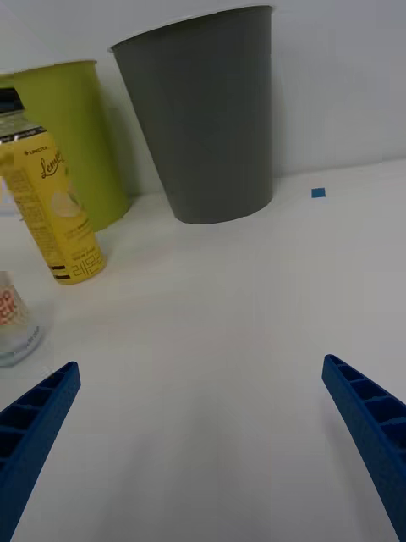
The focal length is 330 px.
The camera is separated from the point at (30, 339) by 29.3 cm.
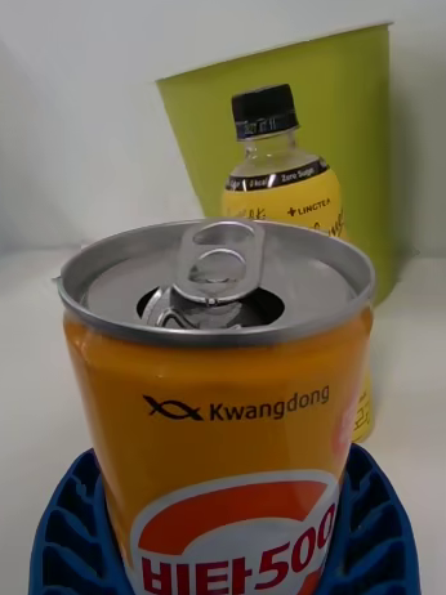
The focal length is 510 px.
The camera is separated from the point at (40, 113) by 75.6 cm.
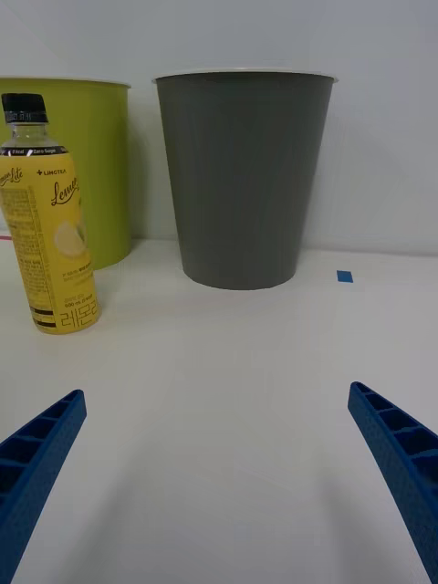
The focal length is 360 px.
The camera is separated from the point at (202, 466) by 21.7 cm.
